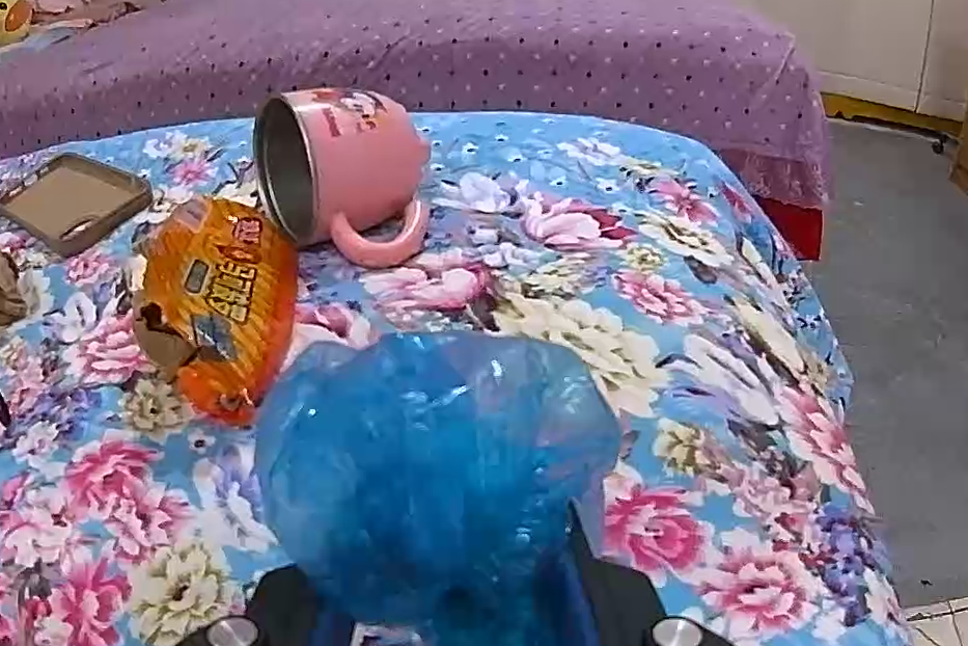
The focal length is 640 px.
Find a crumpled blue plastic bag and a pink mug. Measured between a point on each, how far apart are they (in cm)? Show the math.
Crumpled blue plastic bag: pixel (440, 487), depth ≈ 9.0 cm
Pink mug: pixel (347, 176), depth ≈ 28.1 cm
Offset in the image plane ≈ 10.8 cm
Depth offset = 28.1 - 9.0 = 19.1 cm
Total distance = √(offset in the image plane² + depth offset²) = √(10.8² + 19.1²) = 21.9 cm
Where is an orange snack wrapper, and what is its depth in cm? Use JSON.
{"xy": [227, 300], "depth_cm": 23.7}
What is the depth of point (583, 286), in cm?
25.9
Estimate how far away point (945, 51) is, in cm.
178.9
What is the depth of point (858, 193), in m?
1.525
